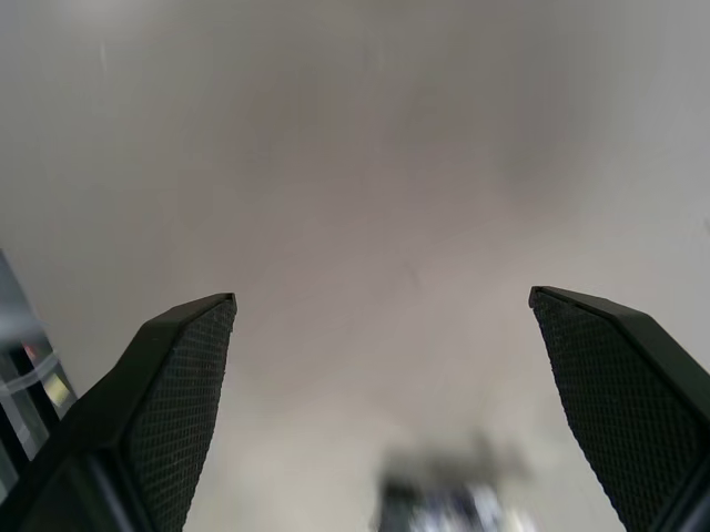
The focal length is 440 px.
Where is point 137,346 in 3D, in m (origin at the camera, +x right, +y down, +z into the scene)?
(-0.033, 0.013, 0.068)

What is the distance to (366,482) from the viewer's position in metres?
0.161

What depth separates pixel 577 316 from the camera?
0.082m

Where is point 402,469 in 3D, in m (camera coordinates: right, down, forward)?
(0.019, 0.075, 0.160)

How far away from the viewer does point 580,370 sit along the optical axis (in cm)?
8.1

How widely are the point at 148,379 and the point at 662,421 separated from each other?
7.2 cm

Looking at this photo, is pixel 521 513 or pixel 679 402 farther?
pixel 521 513

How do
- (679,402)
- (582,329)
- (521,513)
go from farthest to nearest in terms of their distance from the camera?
1. (521,513)
2. (582,329)
3. (679,402)

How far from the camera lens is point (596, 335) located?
76mm

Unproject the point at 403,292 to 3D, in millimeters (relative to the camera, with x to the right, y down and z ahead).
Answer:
(17, 9, 142)

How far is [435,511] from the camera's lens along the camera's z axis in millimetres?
162

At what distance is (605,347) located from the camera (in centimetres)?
7.3

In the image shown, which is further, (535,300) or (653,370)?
(535,300)

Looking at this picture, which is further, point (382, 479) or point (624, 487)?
point (382, 479)

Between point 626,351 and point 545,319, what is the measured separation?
0.028 meters

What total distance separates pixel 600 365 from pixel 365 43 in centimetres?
11.6

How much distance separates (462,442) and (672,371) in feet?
0.347

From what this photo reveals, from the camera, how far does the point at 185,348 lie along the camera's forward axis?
7.2 cm

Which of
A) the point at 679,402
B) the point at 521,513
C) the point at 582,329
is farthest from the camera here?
the point at 521,513

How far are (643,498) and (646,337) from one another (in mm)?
24

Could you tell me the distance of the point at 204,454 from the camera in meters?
0.080

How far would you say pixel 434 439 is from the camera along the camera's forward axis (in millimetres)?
157

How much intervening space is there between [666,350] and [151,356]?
7.7cm
